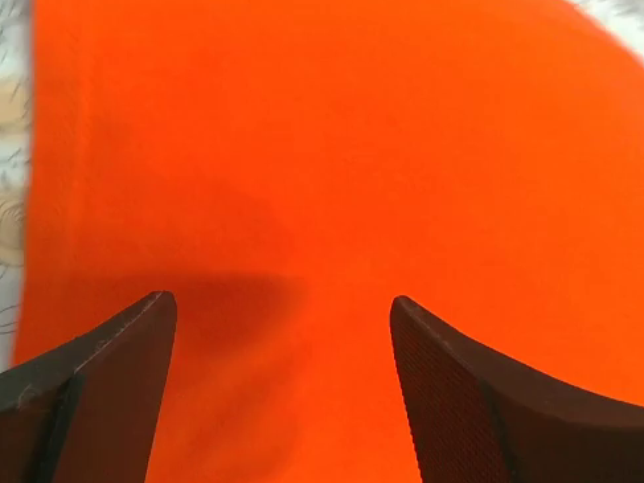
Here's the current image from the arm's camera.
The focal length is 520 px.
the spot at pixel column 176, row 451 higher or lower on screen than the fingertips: lower
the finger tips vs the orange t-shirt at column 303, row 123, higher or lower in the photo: lower
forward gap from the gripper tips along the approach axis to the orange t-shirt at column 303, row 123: 8.6 centimeters
